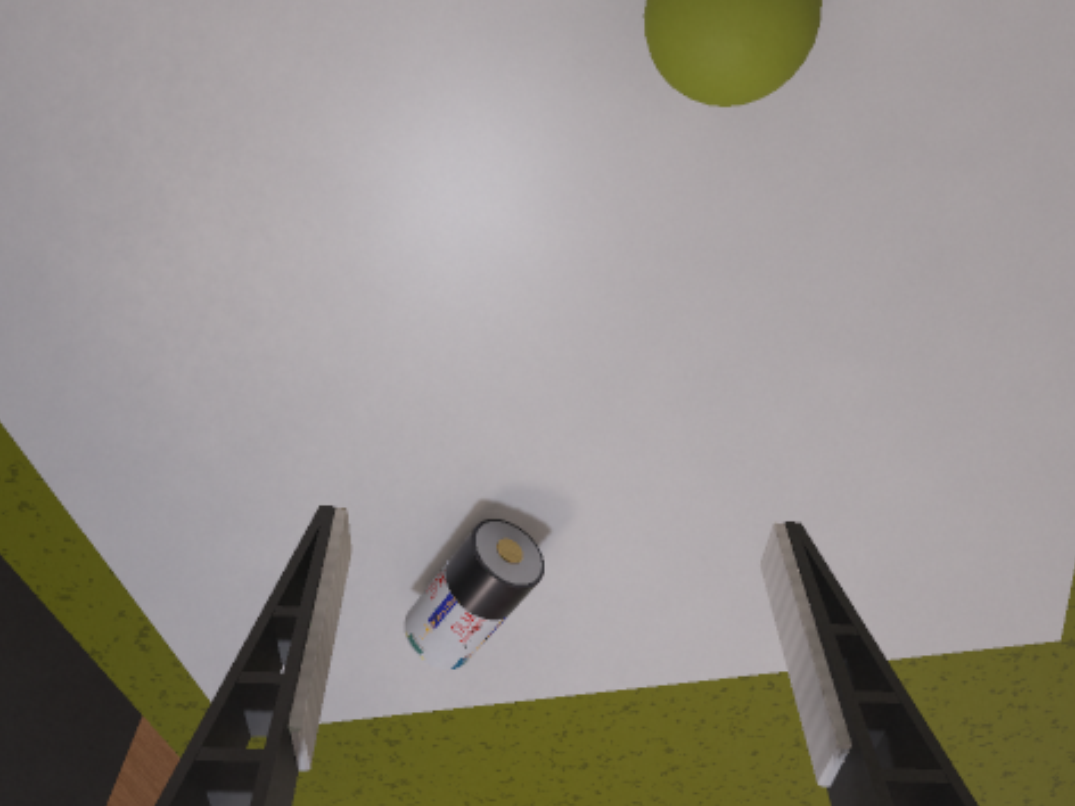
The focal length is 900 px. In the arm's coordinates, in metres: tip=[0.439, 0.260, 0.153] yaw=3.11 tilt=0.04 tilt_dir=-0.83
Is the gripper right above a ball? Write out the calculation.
Ball: pixel (732, 12)
Spot straight below the gripper: (554, 121)
Error right in the picture ≈ 0.038 m
Error up in the picture ≈ 0.043 m
Picture right, in the arm's axes = (cos(yaw), sin(yaw)) = (cos(3.11), sin(3.11)) = (-1.000, 0.032)
Picture up, in the arm's axes = (-sin(yaw), cos(yaw)) = (-0.032, -1.000)
Move = error right × picture right + error up × picture up = 0.038 × (-1.000, 0.032) + 0.043 × (-0.032, -1.000) = (-0.039, -0.042) m
New position = tip + move = (0.439, 0.260) + (-0.039, -0.042) = (0.400, 0.218) m
Distance to move = √((-0.039)² + (-0.042)²) = 0.057 m
Lined up (within 0.02 m)? 0.057 ≥ 0.02, so no
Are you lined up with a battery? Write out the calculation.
Battery: pixel (474, 593)
Spot straight below the gripper: (554, 121)
Error right in the picture ≈ -0.018 m
Error up in the picture ≈ -0.174 m
Picture right, in the arm's axes = (cos(yaw), sin(yaw)) = (cos(3.11), sin(3.11)) = (-1.000, 0.032)
Picture up, in the arm's axes = (-sin(yaw), cos(yaw)) = (-0.032, -1.000)
Move = error right × picture right + error up × picture up = -0.018 × (-1.000, 0.032) + (-0.174) × (-0.032, -1.000) = (0.024, 0.173) m
New position = tip + move = (0.439, 0.260) + (0.024, 0.173) = (0.463, 0.433) m
Distance to move = √(0.024² + 0.173²) = 0.175 m
Lined up (within 0.02 m)? 0.175 ≥ 0.02, so no
